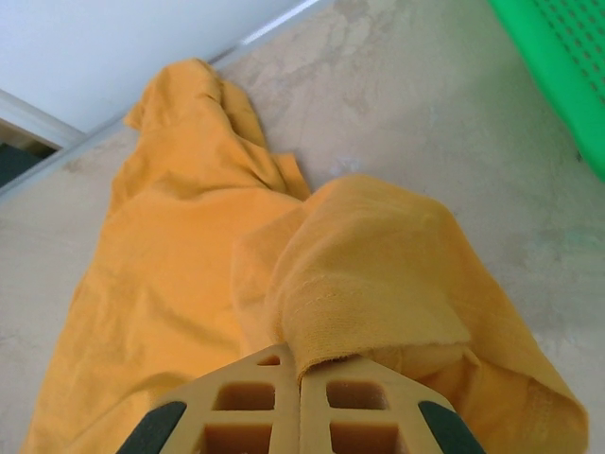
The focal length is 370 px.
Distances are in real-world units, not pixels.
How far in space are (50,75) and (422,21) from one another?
0.530 m

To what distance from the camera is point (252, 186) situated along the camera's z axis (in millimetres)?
328

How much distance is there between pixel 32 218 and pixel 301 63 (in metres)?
0.481

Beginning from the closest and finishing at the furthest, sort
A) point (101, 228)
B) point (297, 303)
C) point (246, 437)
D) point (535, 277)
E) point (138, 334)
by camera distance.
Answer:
point (246, 437) → point (297, 303) → point (535, 277) → point (138, 334) → point (101, 228)

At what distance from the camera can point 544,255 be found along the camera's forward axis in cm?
22.4

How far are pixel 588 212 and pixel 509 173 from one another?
50 mm

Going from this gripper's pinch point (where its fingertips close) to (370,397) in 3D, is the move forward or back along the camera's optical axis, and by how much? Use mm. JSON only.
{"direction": "back", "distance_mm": 21}

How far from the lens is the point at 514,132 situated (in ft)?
0.835

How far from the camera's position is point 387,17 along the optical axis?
0.343 metres

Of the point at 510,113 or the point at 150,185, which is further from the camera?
the point at 150,185

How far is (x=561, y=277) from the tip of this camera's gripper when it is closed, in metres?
0.197

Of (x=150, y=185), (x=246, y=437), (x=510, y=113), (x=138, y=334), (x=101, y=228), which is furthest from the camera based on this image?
(x=101, y=228)

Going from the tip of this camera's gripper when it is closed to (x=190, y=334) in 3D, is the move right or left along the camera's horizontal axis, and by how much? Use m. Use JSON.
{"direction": "left", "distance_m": 0.099}

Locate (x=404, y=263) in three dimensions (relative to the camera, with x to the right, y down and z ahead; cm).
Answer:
(3.1, 1.1, 11.0)

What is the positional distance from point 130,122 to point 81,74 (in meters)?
0.175

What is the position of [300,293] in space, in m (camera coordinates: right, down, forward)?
(0.000, 0.016, 0.089)

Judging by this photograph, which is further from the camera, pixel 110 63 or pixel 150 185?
pixel 110 63

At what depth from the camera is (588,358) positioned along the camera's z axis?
0.200 metres

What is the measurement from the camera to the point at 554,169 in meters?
0.236

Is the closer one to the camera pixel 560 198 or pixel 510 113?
pixel 560 198

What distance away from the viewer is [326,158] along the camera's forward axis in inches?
12.91

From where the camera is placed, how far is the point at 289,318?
0.085m

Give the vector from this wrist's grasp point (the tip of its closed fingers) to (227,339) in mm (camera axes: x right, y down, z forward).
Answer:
(-62, 62, 218)

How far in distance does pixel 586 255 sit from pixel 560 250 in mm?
13

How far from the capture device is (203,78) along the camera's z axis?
0.390 metres

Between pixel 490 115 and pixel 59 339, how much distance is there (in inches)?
17.96

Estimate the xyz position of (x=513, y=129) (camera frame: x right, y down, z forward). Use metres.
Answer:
(0.148, -0.066, 0.256)
